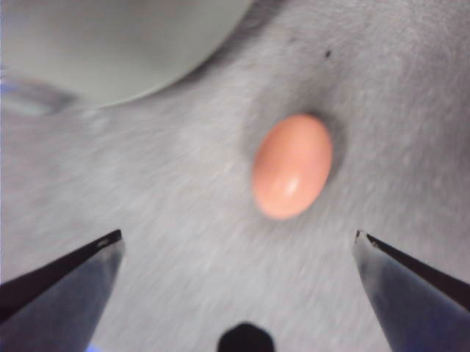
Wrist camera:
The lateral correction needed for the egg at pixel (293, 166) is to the right.
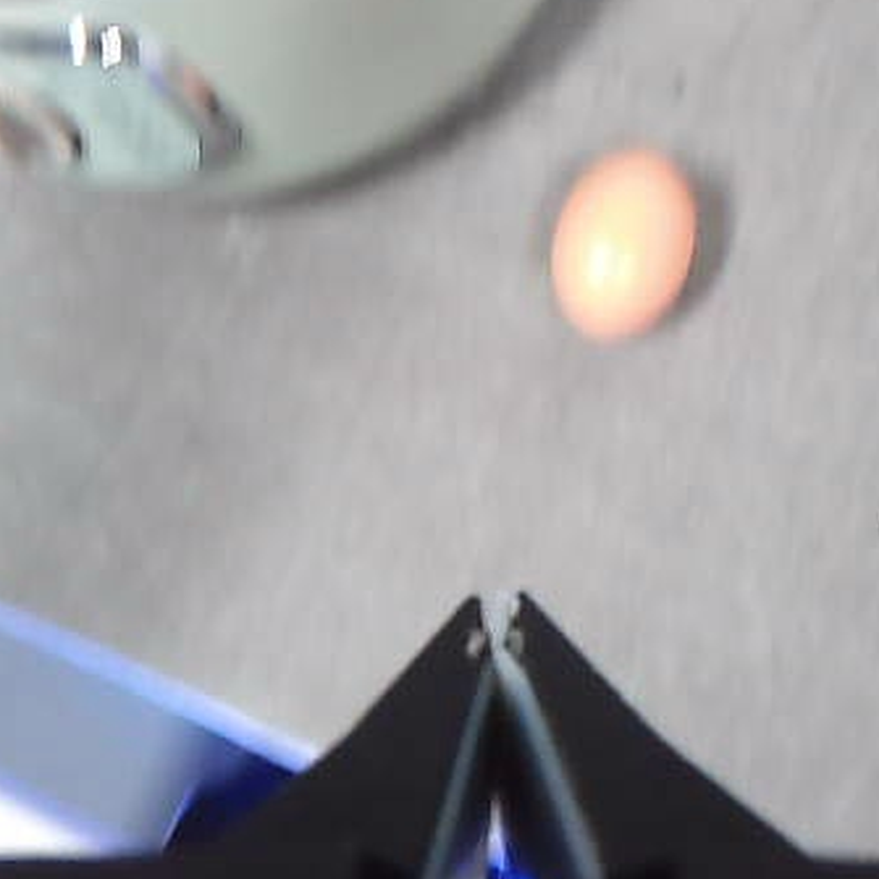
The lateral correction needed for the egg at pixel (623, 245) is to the right.
